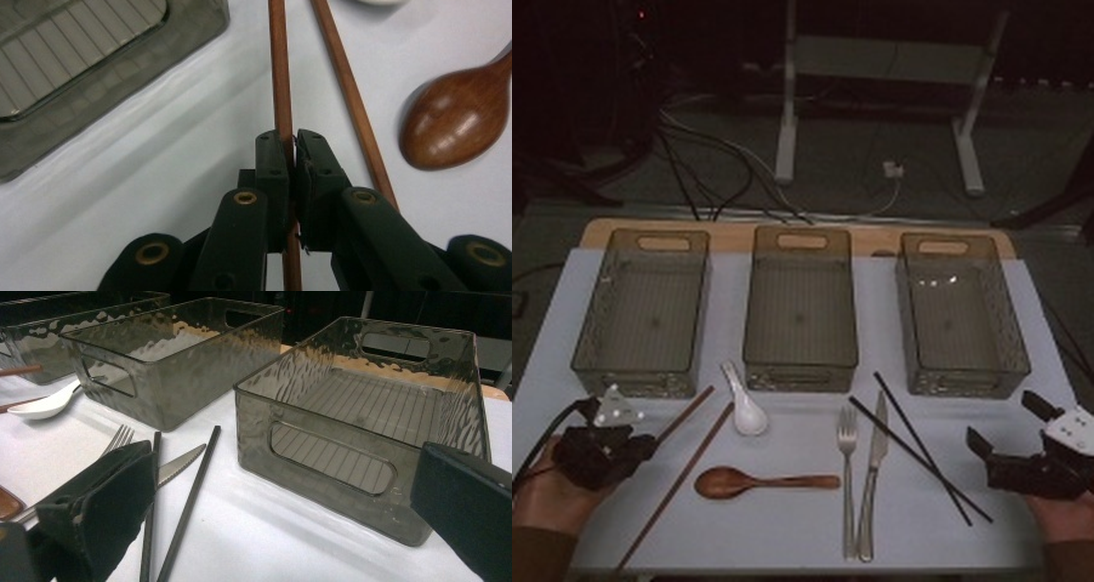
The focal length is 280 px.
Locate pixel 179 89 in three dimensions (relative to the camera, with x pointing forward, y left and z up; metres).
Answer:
(0.151, 0.041, 0.030)

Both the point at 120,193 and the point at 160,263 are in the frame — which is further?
the point at 120,193

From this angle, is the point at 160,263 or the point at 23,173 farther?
the point at 23,173

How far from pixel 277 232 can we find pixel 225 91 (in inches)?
3.62

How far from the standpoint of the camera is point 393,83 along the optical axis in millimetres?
152

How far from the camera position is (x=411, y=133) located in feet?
0.445

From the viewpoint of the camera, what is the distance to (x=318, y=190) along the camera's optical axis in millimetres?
78

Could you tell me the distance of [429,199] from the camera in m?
0.133

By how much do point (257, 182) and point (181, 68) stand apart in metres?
0.102

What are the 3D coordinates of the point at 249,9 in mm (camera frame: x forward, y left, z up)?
(167, 4, 82)

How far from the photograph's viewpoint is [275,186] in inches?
3.09

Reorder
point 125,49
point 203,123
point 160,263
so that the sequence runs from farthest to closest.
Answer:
point 203,123 → point 125,49 → point 160,263

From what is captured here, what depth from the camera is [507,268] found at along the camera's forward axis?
51mm

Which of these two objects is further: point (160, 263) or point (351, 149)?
point (351, 149)

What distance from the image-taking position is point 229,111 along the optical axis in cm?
14.7

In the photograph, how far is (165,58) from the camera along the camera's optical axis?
14.4 centimetres

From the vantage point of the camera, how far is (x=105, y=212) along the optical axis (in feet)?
0.435

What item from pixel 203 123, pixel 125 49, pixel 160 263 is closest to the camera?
pixel 160 263

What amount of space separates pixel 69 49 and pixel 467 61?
0.745 ft

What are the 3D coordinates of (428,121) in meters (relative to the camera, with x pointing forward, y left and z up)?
(0.132, -0.084, 0.012)

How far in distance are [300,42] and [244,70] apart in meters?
0.037

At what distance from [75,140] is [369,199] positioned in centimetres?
14.2

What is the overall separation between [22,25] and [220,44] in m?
0.116
